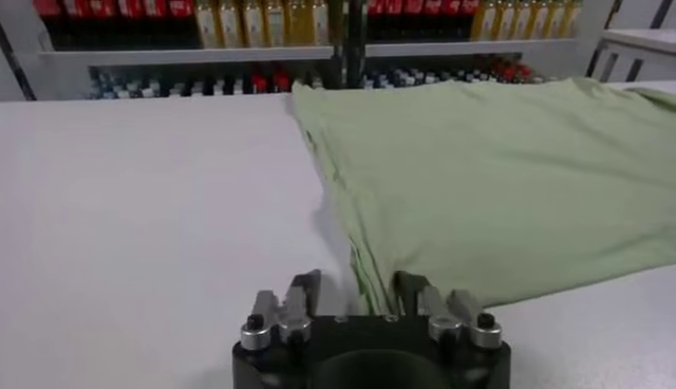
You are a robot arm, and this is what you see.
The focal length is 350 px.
the spot at pixel <508, 251> distance from lens (m): 0.27
the spot at pixel <394, 65> distance from lens (m): 1.48
the spot at pixel <110, 93> distance from lens (m): 1.17
the spot at pixel <157, 326> distance from lens (m): 0.21
the spot at pixel <576, 75> distance from lens (m): 1.43
